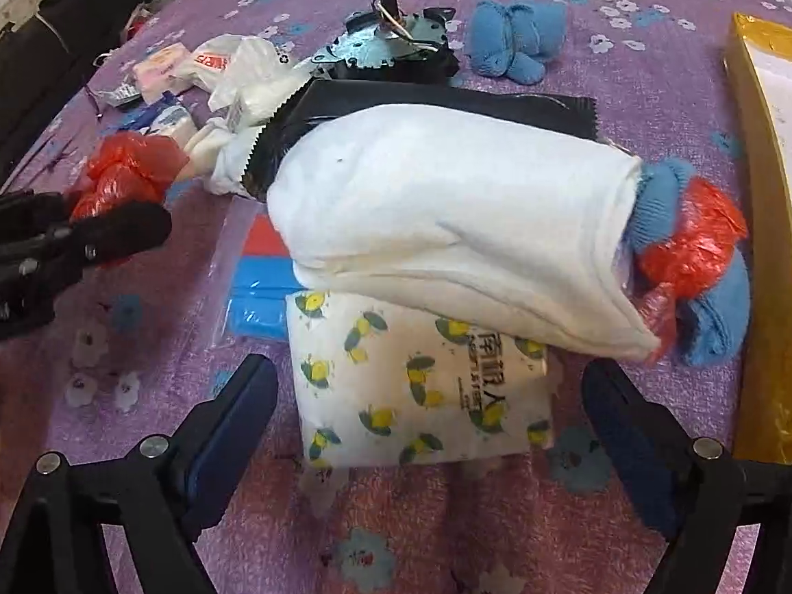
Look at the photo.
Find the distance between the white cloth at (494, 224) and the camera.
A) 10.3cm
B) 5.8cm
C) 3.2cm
A
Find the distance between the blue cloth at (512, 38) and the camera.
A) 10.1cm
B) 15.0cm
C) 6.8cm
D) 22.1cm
D
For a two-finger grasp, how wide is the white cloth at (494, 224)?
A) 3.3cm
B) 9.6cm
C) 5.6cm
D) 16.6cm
C
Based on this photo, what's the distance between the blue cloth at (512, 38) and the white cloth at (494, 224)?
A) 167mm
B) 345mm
A
